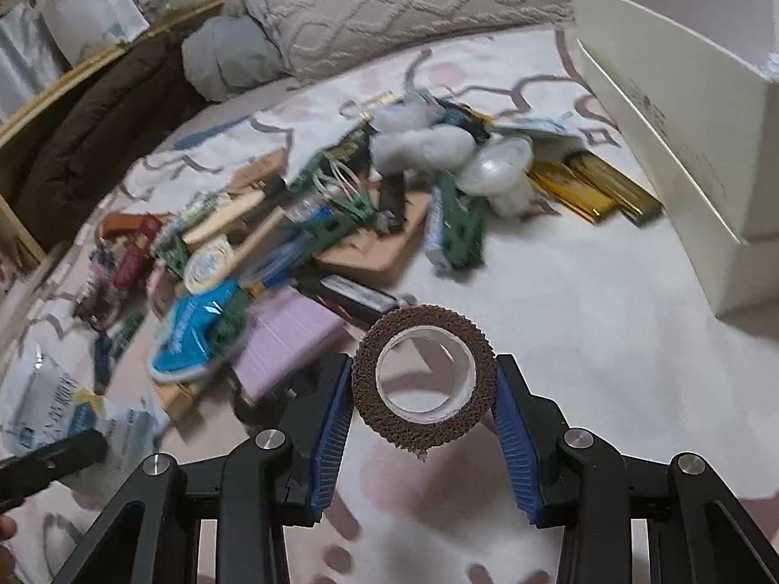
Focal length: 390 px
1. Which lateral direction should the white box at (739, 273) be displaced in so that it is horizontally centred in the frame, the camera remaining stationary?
Left
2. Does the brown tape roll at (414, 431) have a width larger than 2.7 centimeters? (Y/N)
Y
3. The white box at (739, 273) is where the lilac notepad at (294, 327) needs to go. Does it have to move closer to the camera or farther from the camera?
Closer
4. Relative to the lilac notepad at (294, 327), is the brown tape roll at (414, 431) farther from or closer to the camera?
Closer
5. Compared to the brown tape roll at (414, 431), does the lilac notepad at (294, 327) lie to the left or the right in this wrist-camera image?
Left
